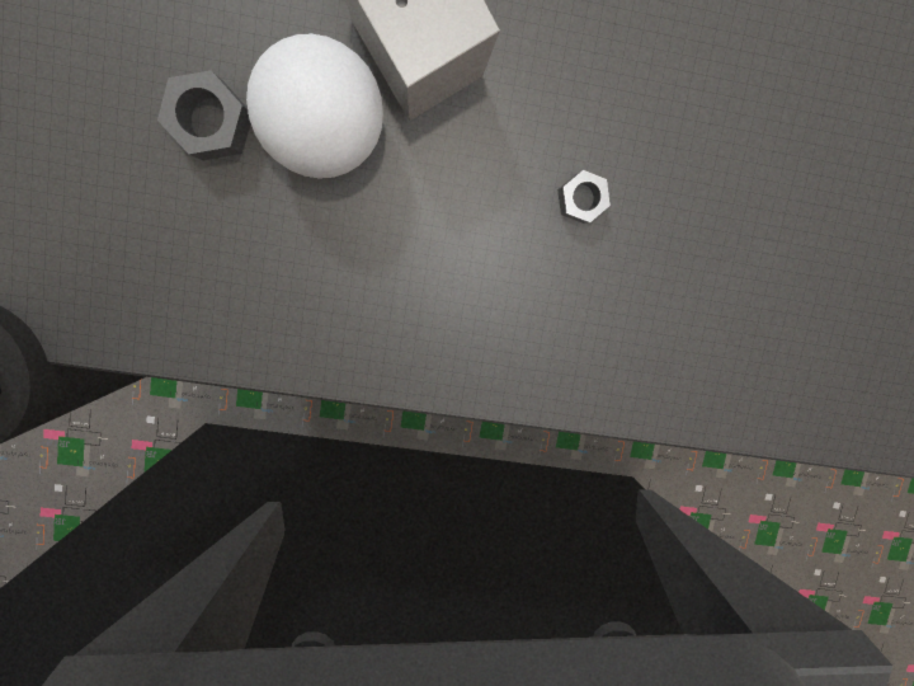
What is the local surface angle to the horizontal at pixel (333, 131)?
37°

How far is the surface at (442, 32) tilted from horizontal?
0°

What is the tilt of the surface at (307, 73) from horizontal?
13°

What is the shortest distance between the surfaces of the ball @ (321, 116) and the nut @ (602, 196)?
4.2 inches

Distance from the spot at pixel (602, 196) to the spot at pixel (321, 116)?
6.3 inches

